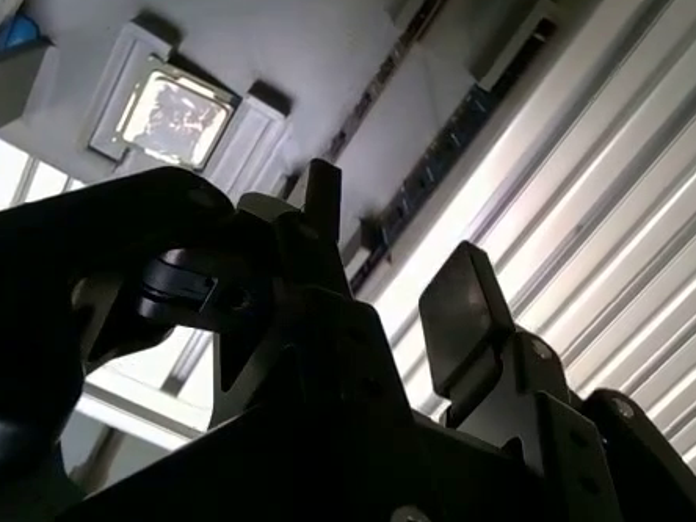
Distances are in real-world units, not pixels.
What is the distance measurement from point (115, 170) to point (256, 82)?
6.8 cm

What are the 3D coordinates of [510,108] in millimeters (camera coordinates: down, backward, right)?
(-57, -231, 61)

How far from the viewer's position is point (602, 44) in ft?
0.757

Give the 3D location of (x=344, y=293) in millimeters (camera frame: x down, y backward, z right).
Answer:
(5, -103, -1)

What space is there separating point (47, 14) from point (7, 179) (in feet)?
0.251

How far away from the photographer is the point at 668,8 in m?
0.224

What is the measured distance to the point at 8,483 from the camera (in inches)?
2.67

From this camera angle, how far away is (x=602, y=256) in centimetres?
27.4

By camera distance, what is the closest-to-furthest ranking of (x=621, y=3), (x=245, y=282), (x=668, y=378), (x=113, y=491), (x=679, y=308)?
(x=113, y=491) → (x=245, y=282) → (x=621, y=3) → (x=679, y=308) → (x=668, y=378)

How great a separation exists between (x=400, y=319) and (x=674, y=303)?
5.08 inches

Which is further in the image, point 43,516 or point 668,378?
point 668,378

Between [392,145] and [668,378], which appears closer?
[392,145]

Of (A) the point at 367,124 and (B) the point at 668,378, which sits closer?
(A) the point at 367,124

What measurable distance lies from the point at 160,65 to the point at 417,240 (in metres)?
0.127

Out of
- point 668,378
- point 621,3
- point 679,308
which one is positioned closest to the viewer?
point 621,3

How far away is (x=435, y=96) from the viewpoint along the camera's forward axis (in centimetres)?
23.4

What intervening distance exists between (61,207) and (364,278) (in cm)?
16.6

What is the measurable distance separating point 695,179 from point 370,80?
0.473 ft

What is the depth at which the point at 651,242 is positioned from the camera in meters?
0.270

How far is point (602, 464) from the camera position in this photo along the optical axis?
0.088 m

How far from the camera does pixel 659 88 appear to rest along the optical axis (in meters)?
0.238

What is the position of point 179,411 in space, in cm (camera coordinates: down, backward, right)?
(7.8, -32.5, -8.7)

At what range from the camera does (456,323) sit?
0.140 m
